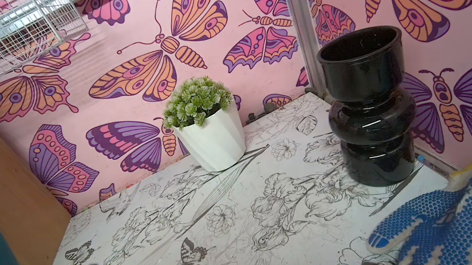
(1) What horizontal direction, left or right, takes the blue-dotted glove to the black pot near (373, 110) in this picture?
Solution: left
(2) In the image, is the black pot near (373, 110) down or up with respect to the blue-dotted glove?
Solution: up
